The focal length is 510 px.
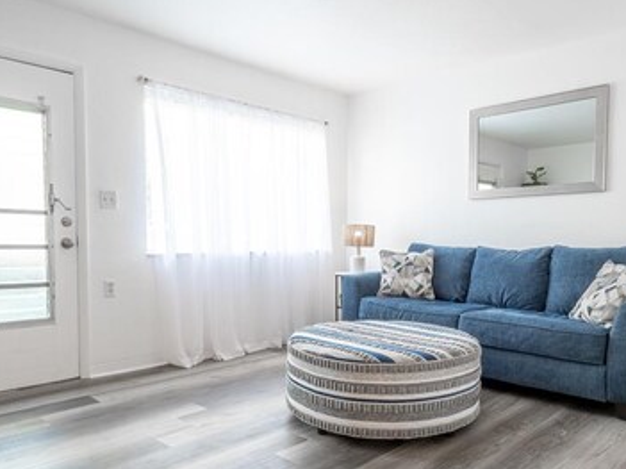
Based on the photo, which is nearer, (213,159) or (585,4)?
(585,4)

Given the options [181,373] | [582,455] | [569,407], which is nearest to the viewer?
[582,455]

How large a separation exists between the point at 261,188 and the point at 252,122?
1.82 ft

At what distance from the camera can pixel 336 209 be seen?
5215 millimetres

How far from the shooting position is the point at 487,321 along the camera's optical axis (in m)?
3.21

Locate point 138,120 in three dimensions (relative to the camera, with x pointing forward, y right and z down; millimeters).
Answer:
(3681, -1249, -807)

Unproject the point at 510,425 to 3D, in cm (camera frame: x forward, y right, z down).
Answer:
(262, 102, 99)

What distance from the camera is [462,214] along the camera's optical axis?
4.42 metres

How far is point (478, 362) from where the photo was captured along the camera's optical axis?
8.71 ft

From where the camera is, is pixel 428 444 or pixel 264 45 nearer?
pixel 428 444

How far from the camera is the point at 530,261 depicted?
144 inches

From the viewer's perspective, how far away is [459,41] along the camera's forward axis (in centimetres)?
383

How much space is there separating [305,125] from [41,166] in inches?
92.1

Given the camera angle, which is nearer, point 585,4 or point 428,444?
point 428,444

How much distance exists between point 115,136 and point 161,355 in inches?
63.7

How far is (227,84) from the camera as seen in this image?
4210mm

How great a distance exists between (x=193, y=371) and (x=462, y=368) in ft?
6.49

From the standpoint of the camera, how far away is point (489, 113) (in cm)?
425

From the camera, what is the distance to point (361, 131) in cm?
520

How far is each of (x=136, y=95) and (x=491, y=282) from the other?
2896 mm

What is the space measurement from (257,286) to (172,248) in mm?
898

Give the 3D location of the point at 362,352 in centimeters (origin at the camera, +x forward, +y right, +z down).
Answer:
(245, 24, 57)

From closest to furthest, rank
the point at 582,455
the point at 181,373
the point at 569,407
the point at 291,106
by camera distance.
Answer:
the point at 582,455 → the point at 569,407 → the point at 181,373 → the point at 291,106
